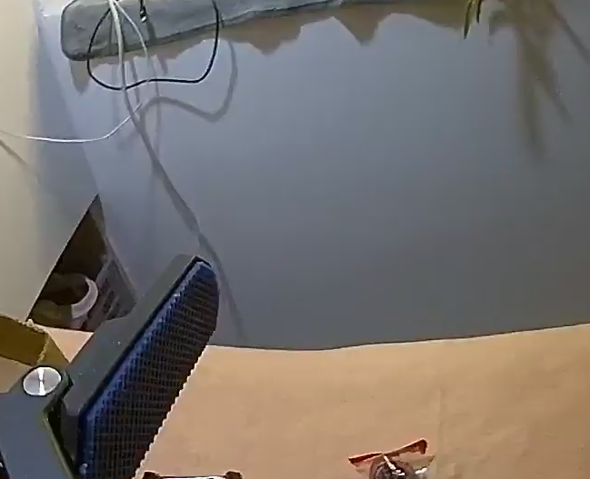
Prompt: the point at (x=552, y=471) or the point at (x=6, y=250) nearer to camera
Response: The point at (x=552, y=471)

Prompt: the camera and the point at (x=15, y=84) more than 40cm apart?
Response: Yes

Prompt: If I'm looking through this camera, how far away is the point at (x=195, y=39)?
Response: ~71.3cm

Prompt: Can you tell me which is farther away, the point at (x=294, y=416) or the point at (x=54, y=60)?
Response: The point at (x=54, y=60)

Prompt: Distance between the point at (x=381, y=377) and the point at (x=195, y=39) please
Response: ~50.3cm

